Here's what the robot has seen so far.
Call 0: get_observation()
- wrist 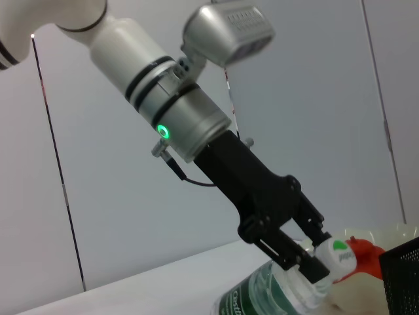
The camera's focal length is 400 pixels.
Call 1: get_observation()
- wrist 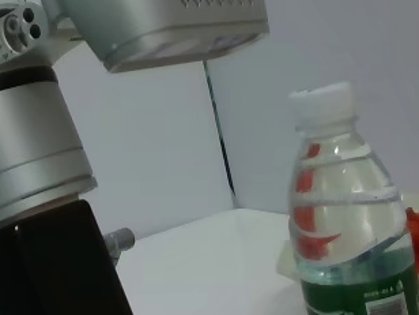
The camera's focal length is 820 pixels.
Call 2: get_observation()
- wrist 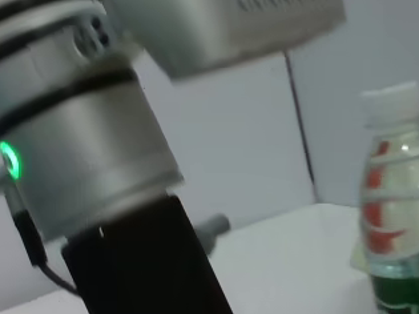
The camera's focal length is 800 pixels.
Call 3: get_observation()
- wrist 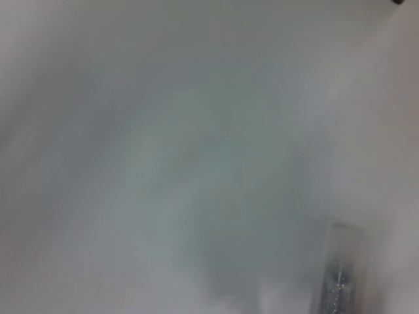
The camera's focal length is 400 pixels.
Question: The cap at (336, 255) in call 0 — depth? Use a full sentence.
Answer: The cap at (336, 255) in call 0 is at a depth of 0.363 m.

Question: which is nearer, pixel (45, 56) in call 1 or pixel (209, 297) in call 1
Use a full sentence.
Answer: Of pixel (45, 56) in call 1 and pixel (209, 297) in call 1, the shallower in depth is pixel (45, 56) in call 1.

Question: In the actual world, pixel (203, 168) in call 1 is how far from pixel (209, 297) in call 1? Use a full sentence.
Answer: distance from pixel (203, 168) in call 1 to pixel (209, 297) in call 1 is roughly 0.306 m

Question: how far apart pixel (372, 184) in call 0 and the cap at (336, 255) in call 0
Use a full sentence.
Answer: In the real scene, pixel (372, 184) in call 0 and the cap at (336, 255) in call 0 are separated by 0.319 m, point to point.

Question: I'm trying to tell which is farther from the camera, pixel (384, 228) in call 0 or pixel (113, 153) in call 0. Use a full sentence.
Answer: Out of pixel (384, 228) in call 0 and pixel (113, 153) in call 0, the one further from the camera is pixel (113, 153) in call 0.

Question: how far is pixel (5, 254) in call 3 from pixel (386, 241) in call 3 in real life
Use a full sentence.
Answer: The vector from pixel (386, 241) in call 3 to pixel (5, 254) in call 3 has a length of 0.204 m.

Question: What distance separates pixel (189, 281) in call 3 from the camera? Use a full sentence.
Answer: The range from the camera to pixel (189, 281) in call 3 is 0.204 m.

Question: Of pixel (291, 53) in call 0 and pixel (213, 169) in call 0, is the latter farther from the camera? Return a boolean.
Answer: False

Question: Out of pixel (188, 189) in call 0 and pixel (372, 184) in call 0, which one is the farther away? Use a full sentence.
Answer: Of pixel (188, 189) in call 0 and pixel (372, 184) in call 0, the one with the larger depth is pixel (188, 189) in call 0.

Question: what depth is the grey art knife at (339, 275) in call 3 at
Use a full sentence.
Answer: The distance between the lens and the grey art knife at (339, 275) in call 3 is 0.187 m.

